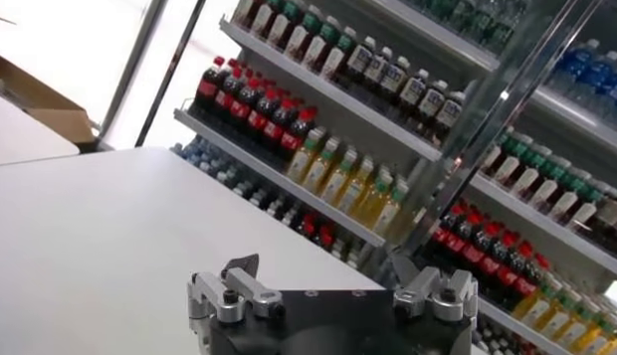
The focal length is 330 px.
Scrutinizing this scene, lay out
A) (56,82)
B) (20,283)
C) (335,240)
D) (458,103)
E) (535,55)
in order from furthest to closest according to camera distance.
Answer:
(56,82) → (335,240) → (458,103) → (535,55) → (20,283)

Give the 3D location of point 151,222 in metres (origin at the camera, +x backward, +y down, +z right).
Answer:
(-0.436, 0.060, -0.209)

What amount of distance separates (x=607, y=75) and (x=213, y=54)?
63.02 inches

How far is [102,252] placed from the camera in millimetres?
347

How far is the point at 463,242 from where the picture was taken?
1.129 meters

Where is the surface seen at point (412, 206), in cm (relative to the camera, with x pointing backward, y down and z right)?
(-108.6, 9.6, 34.4)

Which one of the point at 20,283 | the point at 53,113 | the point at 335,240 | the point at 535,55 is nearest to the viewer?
the point at 20,283

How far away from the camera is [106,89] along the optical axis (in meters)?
1.916

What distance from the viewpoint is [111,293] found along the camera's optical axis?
0.309 m

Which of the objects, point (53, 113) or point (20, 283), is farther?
point (53, 113)

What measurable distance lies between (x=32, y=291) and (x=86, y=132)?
74.51 inches

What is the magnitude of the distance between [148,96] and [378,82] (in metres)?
1.383

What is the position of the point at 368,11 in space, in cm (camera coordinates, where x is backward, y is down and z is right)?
(-124.9, -63.0, 22.8)

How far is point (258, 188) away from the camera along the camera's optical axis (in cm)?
136.6

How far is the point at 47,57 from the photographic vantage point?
193.7 centimetres

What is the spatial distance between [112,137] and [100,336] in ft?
6.558

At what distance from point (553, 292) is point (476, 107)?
68.8 centimetres

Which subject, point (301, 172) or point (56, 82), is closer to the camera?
point (301, 172)

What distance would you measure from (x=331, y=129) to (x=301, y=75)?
351mm

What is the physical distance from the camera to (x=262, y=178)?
139.6cm

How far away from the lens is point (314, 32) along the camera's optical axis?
3.714ft

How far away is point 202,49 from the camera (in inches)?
66.57

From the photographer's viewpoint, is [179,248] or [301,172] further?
[301,172]
